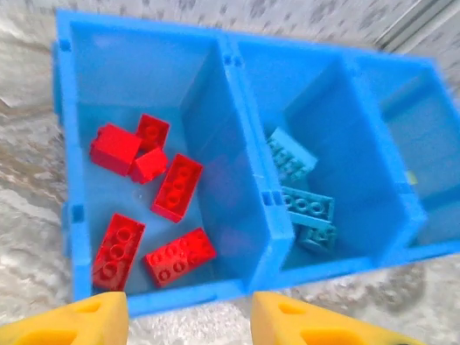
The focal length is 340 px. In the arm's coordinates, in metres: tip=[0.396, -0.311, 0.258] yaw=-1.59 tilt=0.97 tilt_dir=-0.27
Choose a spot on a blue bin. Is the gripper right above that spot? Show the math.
Blue bin: pixel (224, 88)
Where the gripper would land: (94, 342)
Error right in the picture ≈ 0.077 m
Error up in the picture ≈ 0.206 m
Picture right, in the arm's axes = (cos(yaw), sin(yaw)) = (cos(-1.59), sin(-1.59)) = (-0.019, -1.000)
Picture up, in the arm's axes = (-sin(yaw), cos(yaw)) = (1.000, -0.019)
Move = error right × picture right + error up × picture up = 0.077 × (-0.019, -1.000) + 0.206 × (1.000, -0.019) = (0.205, -0.081) m
Goal = tip + move = (0.396, -0.311) + (0.205, -0.081) = (0.601, -0.392) m
Distance to move = √(0.205² + (-0.081)²) = 0.220 m
Lined up (within 0.02 m)? 0.220 ≥ 0.02, so no
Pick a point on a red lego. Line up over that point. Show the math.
Red lego: pixel (119, 247)
Where the gripper would land: (94, 342)
Error right in the picture ≈ 0.009 m
Error up in the picture ≈ 0.075 m
Picture right, in the arm's axes = (cos(yaw), sin(yaw)) = (cos(-1.59), sin(-1.59)) = (-0.019, -1.000)
Picture up, in the arm's axes = (-sin(yaw), cos(yaw)) = (1.000, -0.019)
Move = error right × picture right + error up × picture up = 0.009 × (-0.019, -1.000) + 0.075 × (1.000, -0.019) = (0.075, -0.010) m
Goal = tip + move = (0.396, -0.311) + (0.075, -0.010) = (0.471, -0.321) m
Distance to move = √(0.075² + (-0.010)²) = 0.076 m
Lined up before the move (within 0.02 m)? 0.076 ≥ 0.02, so no
